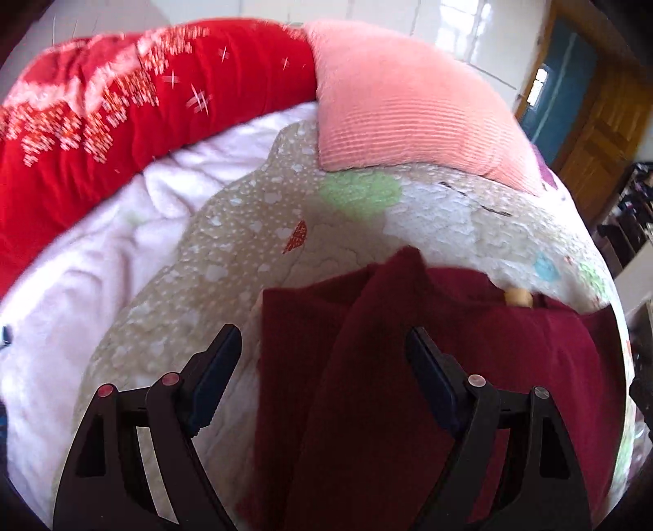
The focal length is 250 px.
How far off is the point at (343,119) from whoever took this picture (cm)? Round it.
Approx. 24 centimetres.
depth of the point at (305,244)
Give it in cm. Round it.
Approx. 20 centimetres.
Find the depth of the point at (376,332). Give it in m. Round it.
Approx. 0.12 metres.
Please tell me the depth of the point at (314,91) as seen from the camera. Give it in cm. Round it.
Approx. 39 centimetres.
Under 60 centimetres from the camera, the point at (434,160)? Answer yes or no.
Yes.
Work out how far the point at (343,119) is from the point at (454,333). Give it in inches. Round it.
Approx. 9 inches.
